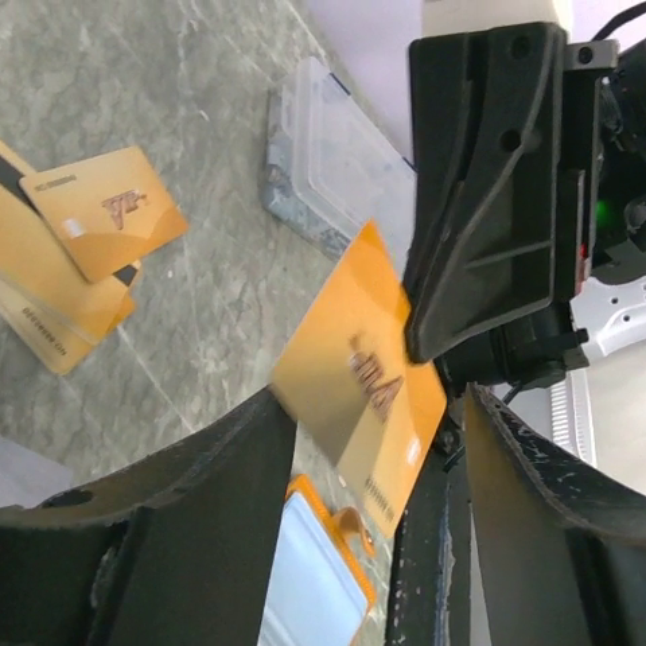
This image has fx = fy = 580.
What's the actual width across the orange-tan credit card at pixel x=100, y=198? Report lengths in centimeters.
5.4
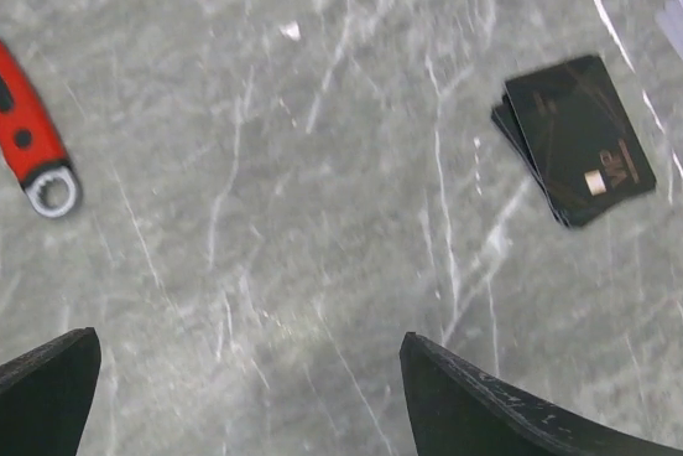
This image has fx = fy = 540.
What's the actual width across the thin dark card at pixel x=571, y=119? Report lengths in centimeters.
6.1
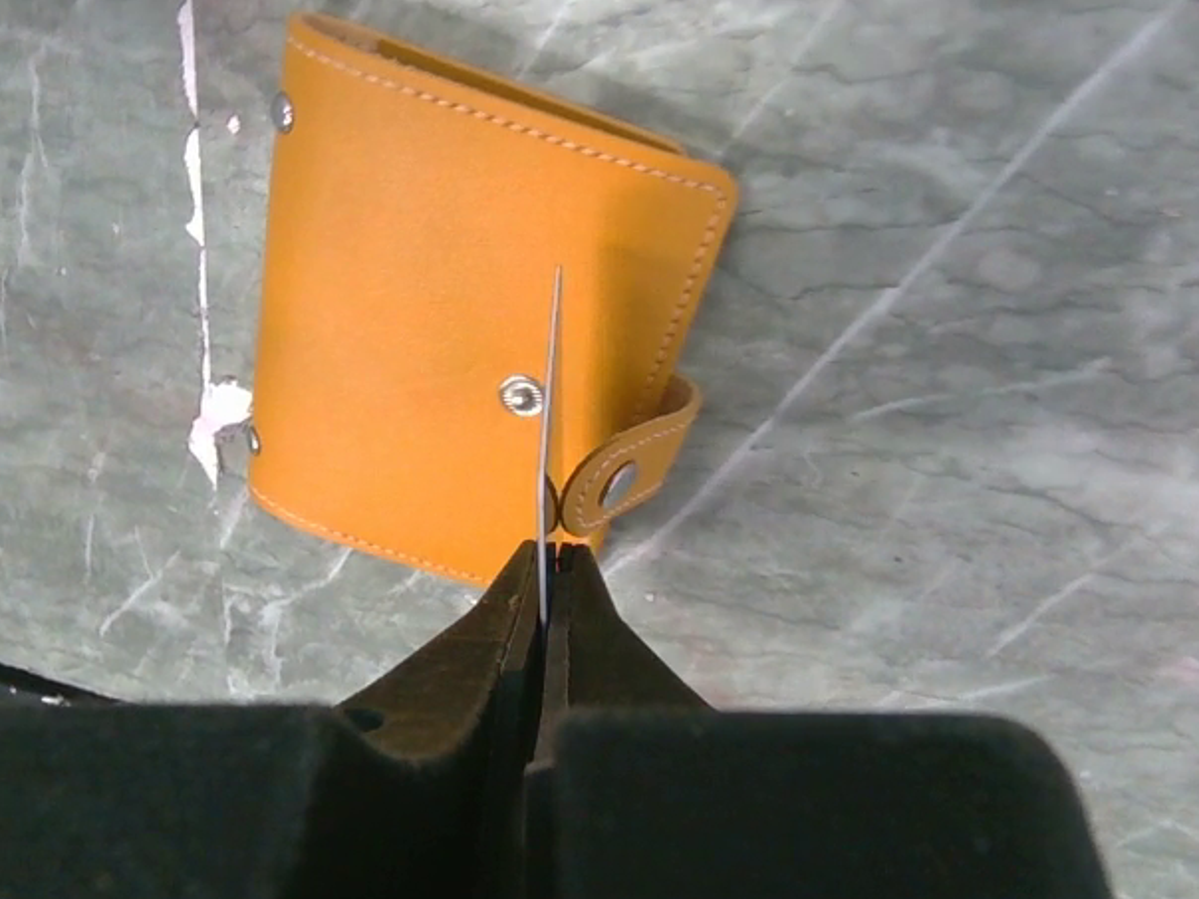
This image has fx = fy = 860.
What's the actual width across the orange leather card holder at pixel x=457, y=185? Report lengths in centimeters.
8.2
